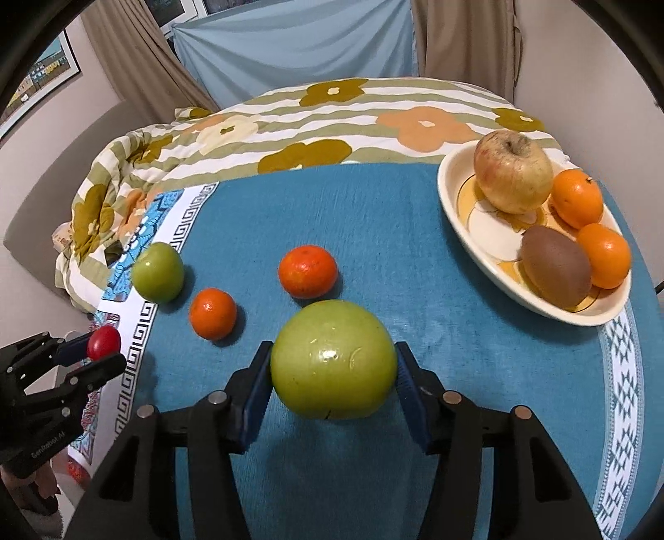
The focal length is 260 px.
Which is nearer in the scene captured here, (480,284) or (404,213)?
(480,284)

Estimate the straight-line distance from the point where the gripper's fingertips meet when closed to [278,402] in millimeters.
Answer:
54

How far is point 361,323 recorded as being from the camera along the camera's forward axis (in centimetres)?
9.8

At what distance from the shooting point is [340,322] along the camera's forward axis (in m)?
0.096

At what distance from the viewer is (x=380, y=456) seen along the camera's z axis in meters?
0.118

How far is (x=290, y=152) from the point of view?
0.618 meters

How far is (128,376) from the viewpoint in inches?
6.63

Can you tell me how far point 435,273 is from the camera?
6.64 inches

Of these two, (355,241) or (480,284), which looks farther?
(355,241)

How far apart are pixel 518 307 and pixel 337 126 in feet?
2.297

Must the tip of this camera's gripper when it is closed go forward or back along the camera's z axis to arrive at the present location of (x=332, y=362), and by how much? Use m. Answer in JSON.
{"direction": "back", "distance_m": 0.041}

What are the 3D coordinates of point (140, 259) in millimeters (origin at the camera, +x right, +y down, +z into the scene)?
(-164, -21, 171)

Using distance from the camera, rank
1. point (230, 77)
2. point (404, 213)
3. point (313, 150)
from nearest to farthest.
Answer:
point (404, 213) < point (313, 150) < point (230, 77)

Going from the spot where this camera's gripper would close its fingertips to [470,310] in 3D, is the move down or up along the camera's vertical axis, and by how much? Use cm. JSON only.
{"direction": "up", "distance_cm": 1.9}

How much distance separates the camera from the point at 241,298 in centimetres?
18.9

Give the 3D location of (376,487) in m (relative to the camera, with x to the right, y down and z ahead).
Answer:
(0.025, 0.115, 0.108)

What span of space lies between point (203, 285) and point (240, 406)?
16.1 centimetres

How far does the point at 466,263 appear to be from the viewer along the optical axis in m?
0.168

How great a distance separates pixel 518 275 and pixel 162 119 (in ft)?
6.185

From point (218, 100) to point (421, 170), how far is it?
1570 millimetres

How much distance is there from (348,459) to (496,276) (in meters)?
0.134

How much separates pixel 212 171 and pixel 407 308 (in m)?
0.761

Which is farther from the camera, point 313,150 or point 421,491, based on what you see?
point 313,150

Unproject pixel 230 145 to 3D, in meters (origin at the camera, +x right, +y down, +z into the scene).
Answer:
(-0.347, -0.474, 0.727)

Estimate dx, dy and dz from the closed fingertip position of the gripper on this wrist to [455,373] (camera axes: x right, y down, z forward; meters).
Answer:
(0.072, 0.017, 0.004)

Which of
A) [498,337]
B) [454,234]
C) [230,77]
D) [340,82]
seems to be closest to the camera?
[498,337]

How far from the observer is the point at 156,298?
0.178 metres
